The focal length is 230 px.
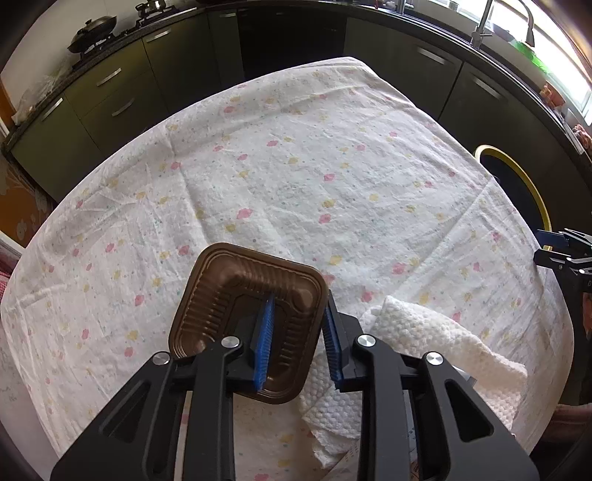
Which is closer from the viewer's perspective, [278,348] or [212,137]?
[278,348]

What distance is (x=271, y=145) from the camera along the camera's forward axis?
0.182 metres

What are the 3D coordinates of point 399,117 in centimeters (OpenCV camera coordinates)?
(11.9, -14.3, 20.9)

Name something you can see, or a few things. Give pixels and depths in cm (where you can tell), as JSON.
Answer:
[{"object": "brown ribbed plastic tray", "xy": [222, 292], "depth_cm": 12.3}, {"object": "white paper towel", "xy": [426, 333], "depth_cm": 9.9}, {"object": "bin", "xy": [518, 174]}, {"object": "floral tablecloth", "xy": [296, 167], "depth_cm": 17.2}]

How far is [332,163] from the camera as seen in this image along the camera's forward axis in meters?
0.174

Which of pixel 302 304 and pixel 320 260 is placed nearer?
pixel 302 304

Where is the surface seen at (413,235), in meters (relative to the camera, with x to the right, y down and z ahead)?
(0.086, -0.006, 0.149)

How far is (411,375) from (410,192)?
145 millimetres

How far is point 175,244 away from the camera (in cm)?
14.4

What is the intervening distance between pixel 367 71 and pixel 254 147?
20.6cm

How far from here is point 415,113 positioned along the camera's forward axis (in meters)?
0.216

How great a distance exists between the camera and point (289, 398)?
0.281 feet

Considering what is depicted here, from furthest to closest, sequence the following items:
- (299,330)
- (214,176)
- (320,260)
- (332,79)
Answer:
(332,79)
(214,176)
(320,260)
(299,330)

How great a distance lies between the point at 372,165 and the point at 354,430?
0.188 meters

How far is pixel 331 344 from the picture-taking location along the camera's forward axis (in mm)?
82

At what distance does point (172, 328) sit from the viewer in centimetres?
9.6

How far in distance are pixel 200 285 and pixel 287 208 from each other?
0.079 m

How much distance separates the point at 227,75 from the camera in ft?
3.492
